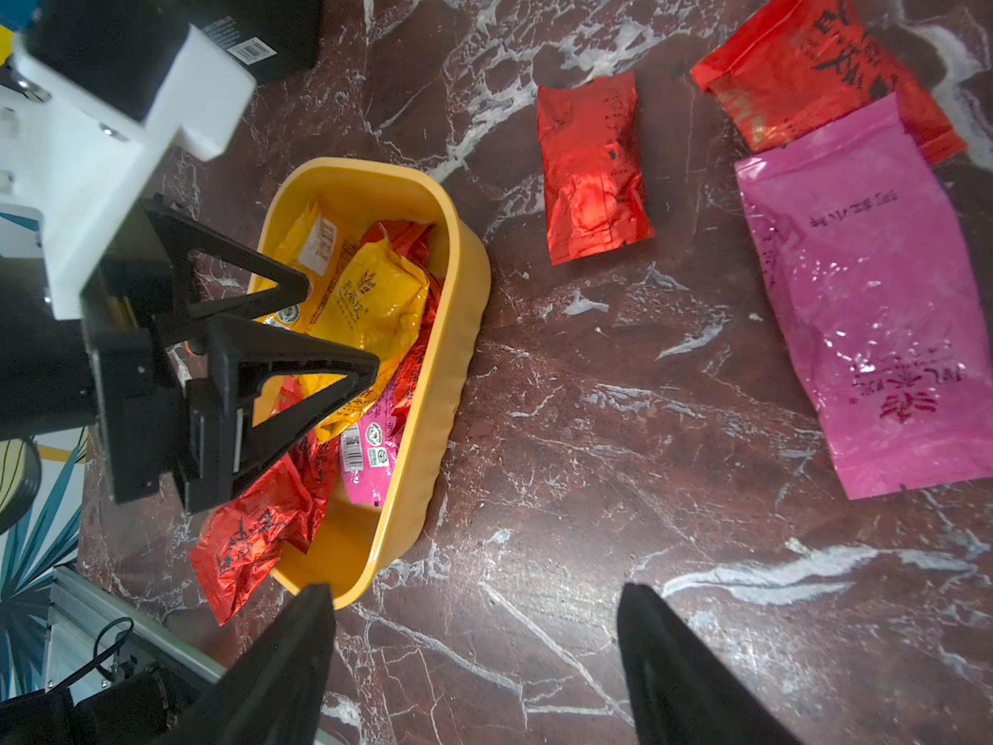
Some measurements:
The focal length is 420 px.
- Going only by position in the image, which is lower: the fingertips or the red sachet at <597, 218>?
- The fingertips.
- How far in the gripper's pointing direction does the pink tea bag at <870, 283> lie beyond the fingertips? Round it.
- 9 cm.
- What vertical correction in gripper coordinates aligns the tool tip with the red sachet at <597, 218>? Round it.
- Up by 5 cm.
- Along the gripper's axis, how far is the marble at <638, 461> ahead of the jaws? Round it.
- 12 cm.
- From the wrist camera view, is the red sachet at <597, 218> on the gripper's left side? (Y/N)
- N.
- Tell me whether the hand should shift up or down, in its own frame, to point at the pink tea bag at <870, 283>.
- Up.
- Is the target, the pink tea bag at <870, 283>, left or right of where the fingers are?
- Right.
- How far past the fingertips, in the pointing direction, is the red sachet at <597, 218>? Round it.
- 17 cm.
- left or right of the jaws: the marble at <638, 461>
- Right.
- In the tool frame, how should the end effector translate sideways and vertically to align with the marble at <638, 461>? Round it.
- Right by 9 cm, down by 6 cm.
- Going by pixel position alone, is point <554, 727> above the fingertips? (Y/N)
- N.
